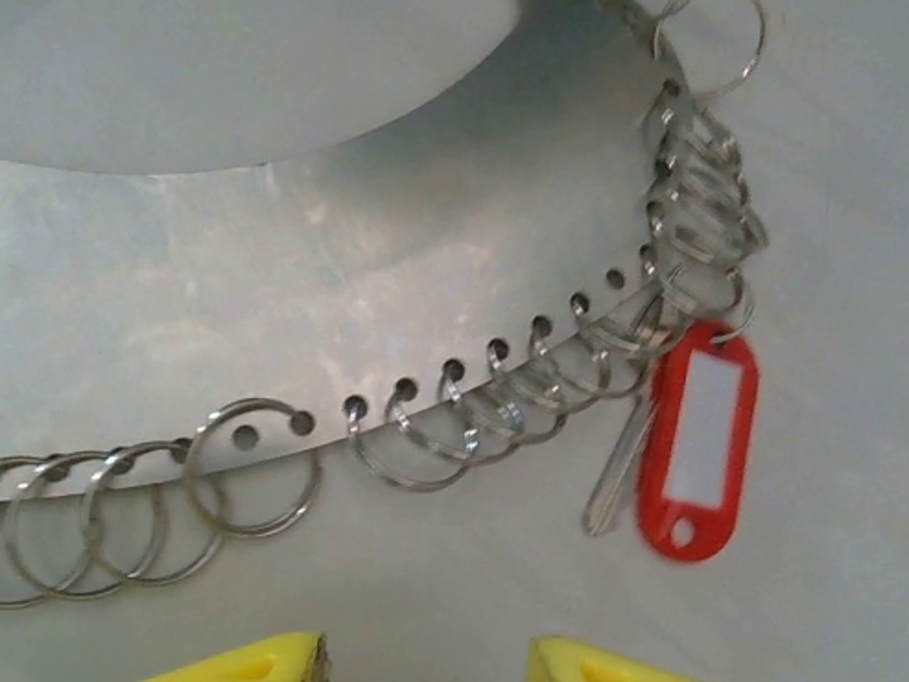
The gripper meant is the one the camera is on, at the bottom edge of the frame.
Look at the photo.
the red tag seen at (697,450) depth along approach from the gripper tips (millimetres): 57
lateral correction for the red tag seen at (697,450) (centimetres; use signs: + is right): 5.4
